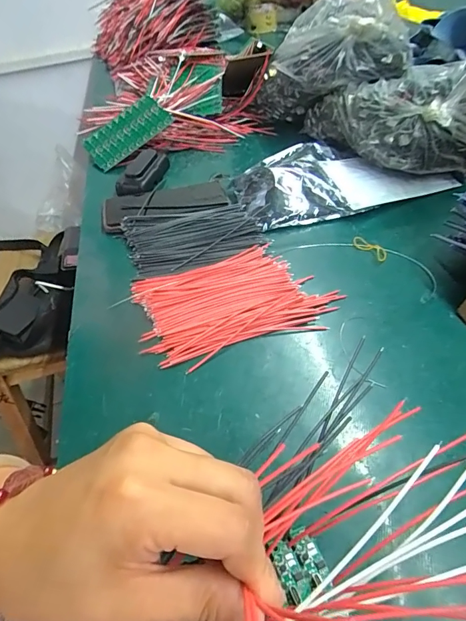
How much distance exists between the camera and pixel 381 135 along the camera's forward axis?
47.1cm

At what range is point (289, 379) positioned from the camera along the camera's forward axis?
0.334m

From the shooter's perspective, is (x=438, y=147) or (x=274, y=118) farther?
(x=274, y=118)

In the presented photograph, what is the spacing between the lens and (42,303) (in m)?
0.658

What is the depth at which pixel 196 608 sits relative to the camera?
15.0 cm

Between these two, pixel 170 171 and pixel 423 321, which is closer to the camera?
pixel 423 321

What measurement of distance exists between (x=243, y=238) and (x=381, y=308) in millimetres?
174

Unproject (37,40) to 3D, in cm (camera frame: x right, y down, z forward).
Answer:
(-59.0, -81.5, 118.4)

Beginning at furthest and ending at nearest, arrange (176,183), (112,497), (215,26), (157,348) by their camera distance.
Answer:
(215,26)
(176,183)
(157,348)
(112,497)

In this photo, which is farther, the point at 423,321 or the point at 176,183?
the point at 176,183

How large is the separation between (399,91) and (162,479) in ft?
1.599

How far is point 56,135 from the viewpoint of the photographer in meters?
1.348

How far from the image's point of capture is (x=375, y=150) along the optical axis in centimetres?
49.0

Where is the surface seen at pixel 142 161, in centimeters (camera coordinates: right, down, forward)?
(-13.7, -22.6, 59.1)

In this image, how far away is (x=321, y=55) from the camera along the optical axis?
0.551 meters

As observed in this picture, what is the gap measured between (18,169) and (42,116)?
8.61 inches

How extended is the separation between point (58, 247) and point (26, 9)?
85.1 centimetres

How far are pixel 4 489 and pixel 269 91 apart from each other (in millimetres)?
660

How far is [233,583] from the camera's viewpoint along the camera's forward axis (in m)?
0.154

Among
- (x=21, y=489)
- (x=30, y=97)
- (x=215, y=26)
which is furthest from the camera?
(x=30, y=97)

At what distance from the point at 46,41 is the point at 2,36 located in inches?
4.99

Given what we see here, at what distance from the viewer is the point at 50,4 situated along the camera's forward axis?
1125 mm

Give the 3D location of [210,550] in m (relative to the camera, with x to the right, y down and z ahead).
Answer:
(-0.008, 0.087, 0.142)
